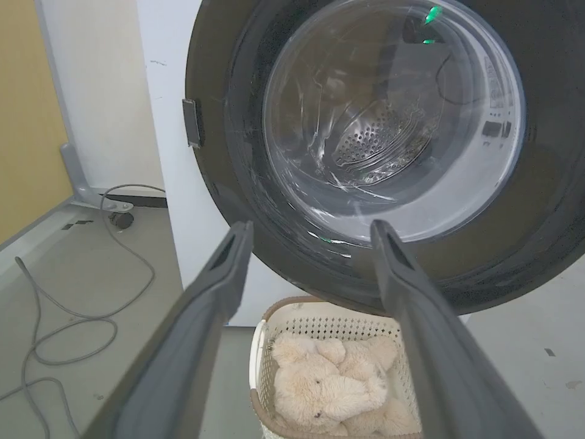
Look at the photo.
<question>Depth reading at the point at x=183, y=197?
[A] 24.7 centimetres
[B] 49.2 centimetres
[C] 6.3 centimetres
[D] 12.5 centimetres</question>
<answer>B</answer>
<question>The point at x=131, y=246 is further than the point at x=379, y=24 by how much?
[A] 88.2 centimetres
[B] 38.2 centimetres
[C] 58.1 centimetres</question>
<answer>C</answer>
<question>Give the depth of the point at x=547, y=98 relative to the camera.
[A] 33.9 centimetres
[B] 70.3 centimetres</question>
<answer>A</answer>
